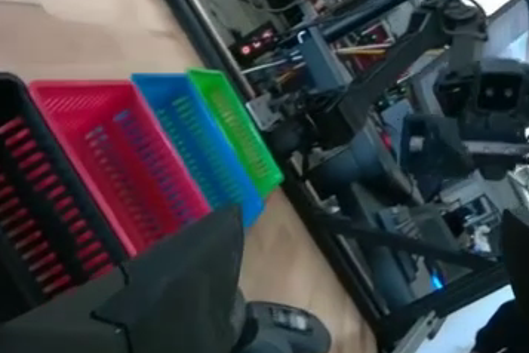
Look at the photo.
The blue tray at (x=183, y=113) left or right of gripper?
Answer:
left
Relative to the red tray at (x=129, y=166), where is the blue tray at (x=183, y=113) along the camera's left/right, up/down and forward/back axes?
Answer:
right 1.3 centimeters, up 4.8 centimeters and forward 9.4 centimeters
